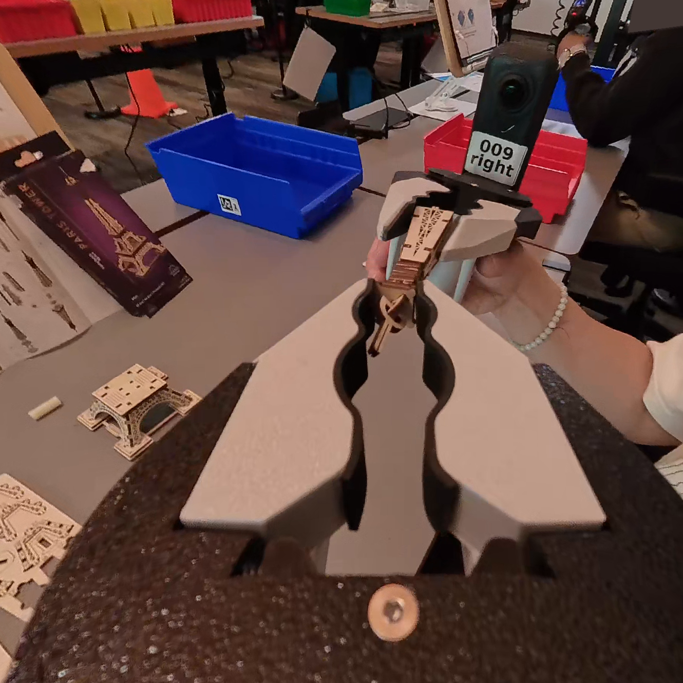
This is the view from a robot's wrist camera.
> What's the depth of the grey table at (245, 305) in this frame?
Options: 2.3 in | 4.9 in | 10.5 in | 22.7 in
22.7 in
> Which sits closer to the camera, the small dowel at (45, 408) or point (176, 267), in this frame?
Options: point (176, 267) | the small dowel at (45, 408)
the small dowel at (45, 408)
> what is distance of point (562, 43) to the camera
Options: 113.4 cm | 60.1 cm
113.4 cm
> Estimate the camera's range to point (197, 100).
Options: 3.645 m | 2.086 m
3.645 m
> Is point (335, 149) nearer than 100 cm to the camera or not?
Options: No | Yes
Yes
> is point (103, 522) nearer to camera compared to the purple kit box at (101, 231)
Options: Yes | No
Yes
